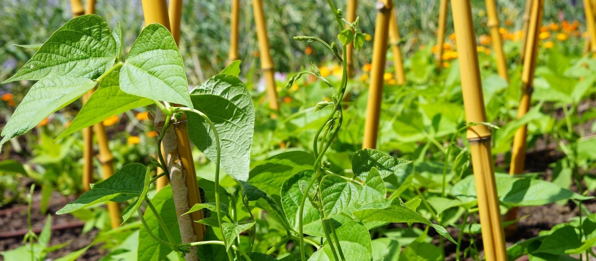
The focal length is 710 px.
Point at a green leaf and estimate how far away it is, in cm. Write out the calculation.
Position in the image: (226, 122)
Endpoints: (215, 75), (237, 179)
Span in pixels = √((237 - 215)² + (179 - 75)²) = 106 px
True span ≈ 9.0 cm
Depth = focal length · true span / span in pixels = 710 · 9.0 / 106 = 60.3 cm
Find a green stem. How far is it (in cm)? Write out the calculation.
Position in the image: (162, 225)
Endpoints: (145, 197), (177, 250)
Span in pixels = √((177 - 145)² + (250 - 197)²) = 62 px
True span ≈ 5.0 cm
Depth = focal length · true span / span in pixels = 710 · 5.0 / 62 = 57.3 cm
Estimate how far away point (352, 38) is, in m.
0.518
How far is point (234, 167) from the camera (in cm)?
58.4
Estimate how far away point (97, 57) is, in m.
0.524
